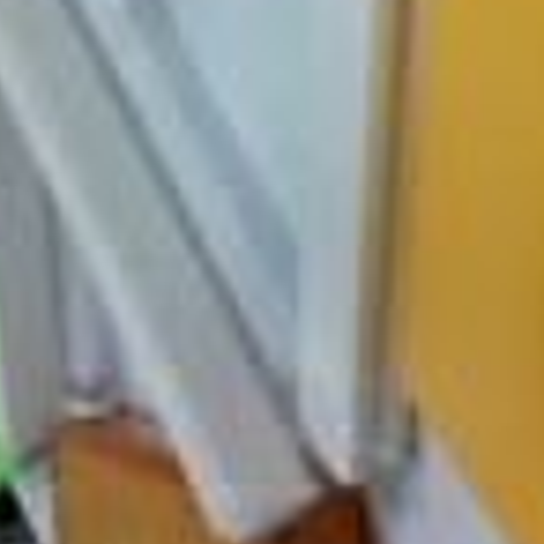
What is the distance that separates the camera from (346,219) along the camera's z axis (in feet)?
0.34

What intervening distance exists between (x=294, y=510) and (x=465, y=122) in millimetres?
52

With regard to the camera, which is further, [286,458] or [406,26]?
[286,458]

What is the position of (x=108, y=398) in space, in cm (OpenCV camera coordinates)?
(-2.8, 2.2, 19.7)

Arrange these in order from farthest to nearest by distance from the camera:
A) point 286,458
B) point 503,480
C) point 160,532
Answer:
point 160,532 > point 286,458 > point 503,480

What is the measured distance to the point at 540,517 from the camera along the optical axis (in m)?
0.09

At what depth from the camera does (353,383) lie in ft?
0.36

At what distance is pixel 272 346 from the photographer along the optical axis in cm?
12.7

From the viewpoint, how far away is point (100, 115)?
14.3 centimetres

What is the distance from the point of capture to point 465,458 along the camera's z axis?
9.9cm

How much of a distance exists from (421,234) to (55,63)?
2.57 inches

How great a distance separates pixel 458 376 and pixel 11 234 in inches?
4.09

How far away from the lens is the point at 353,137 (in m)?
0.10

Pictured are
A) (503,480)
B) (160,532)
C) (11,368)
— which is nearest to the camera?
(503,480)

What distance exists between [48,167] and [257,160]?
30 millimetres

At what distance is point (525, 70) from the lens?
0.08m

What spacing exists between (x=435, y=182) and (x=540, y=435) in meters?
0.02

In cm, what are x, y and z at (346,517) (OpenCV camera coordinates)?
(0.9, 2.9, 13.2)

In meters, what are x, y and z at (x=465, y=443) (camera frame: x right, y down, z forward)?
(0.017, 0.015, 0.099)

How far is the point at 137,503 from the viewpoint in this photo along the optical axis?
0.531 ft

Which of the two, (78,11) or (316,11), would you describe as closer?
(316,11)

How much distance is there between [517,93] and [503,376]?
0.077 ft
